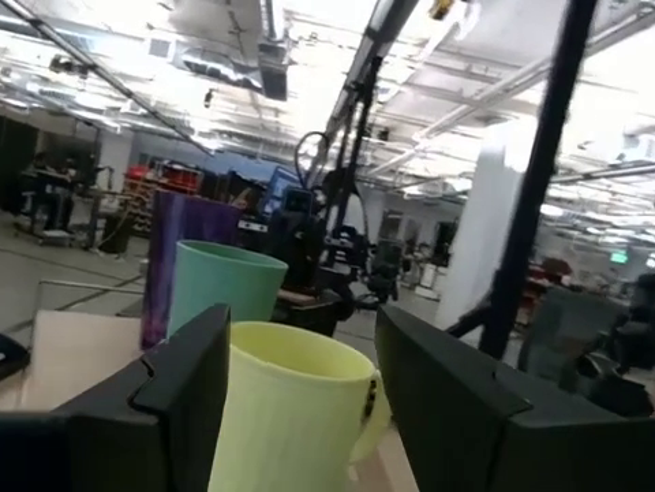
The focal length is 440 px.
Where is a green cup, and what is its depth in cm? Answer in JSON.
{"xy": [229, 275], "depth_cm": 30.0}
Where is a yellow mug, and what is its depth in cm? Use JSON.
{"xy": [309, 414], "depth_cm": 20.4}
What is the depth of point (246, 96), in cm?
558.6
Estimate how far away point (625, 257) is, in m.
4.675
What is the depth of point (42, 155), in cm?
547.5
